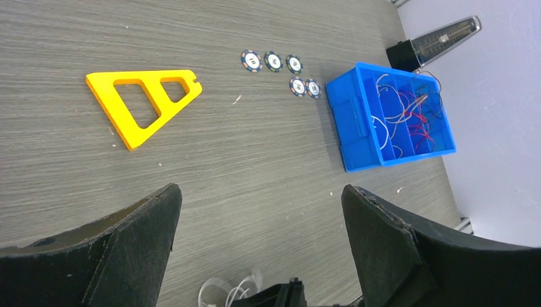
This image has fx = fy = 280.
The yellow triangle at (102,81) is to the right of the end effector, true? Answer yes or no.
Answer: No.
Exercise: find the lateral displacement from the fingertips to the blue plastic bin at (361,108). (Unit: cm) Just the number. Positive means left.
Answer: -17.2
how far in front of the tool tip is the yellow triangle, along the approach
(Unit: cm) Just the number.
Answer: 18.4
